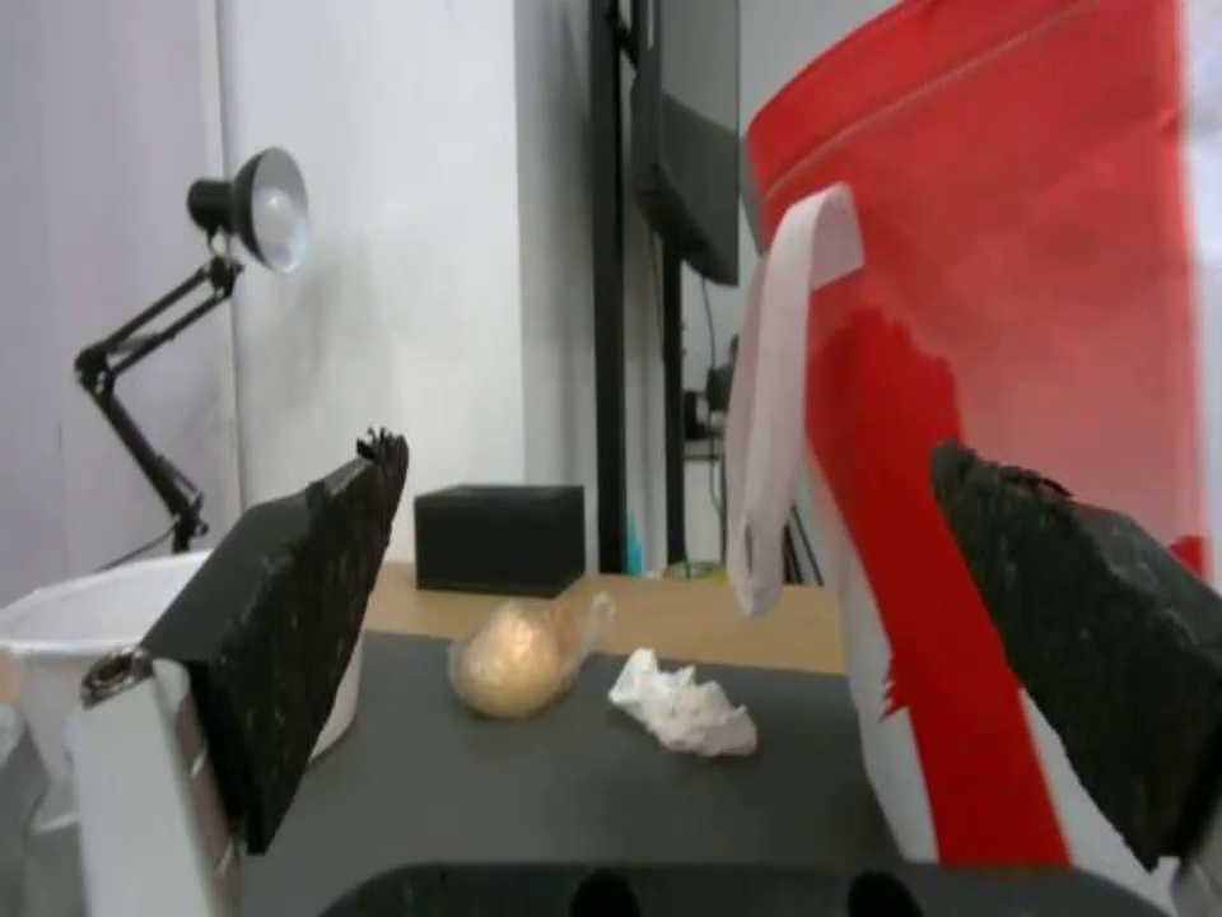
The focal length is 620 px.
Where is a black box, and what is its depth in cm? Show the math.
Location: (511, 539)
Edges: (415, 541), (584, 541)
Apparent span = 584 - 415 = 169 px
Real span: about 22.5 cm
Distance from the camera = focal length * real span / apparent span = 620 * 22.5 / 169 = 82.5 cm
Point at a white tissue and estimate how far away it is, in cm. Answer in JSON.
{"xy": [694, 717], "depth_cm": 43.5}
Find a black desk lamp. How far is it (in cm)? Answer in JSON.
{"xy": [261, 208], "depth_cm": 81.4}
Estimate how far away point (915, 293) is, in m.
0.198
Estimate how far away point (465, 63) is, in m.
0.906
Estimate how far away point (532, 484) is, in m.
0.945
